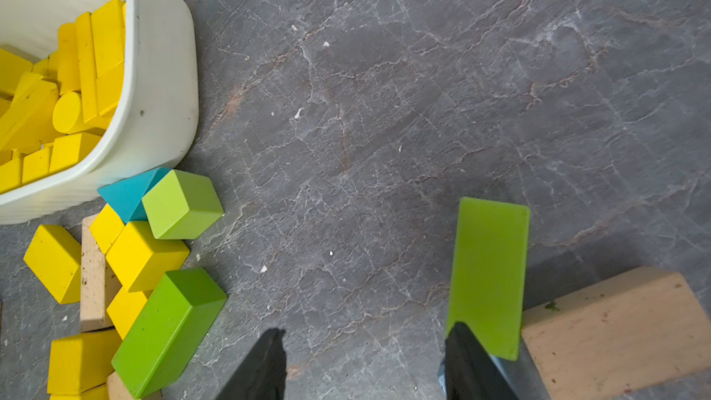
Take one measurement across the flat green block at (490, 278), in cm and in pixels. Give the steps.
True size ~ 2.9 cm
Opposite edges: (452, 275), (524, 282)
Size in pixels = sqrt((524 - 452)**2 + (282 - 275)**2) = 72 px
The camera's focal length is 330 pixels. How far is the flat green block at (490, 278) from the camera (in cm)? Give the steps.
Depth = focal length * true size / size in pixels = 330 * 2.9 / 72 = 13.3 cm
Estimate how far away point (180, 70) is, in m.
0.226
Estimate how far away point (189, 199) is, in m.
0.203
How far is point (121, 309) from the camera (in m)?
0.221
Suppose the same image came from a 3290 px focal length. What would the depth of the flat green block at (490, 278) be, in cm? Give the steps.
Depth = focal length * true size / size in pixels = 3290 * 2.9 / 72 = 132.5 cm
